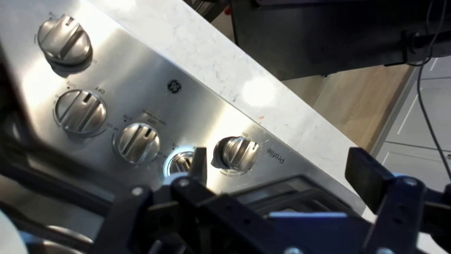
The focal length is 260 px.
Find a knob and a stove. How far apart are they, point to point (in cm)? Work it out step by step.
Knob: pixel (80, 110), depth ≈ 22.9 cm
Stove: pixel (111, 122), depth ≈ 27.8 cm
Gap in the image plane ≈ 1.2 cm
Depth gap = 27.8 − 22.9 = 4.9 cm
Distance = √(gap in the image plane² + depth gap²) = √(1.2² + 4.9²) = 5.0 cm
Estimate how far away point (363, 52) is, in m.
0.64
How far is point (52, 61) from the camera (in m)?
0.25
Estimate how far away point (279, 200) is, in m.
0.33
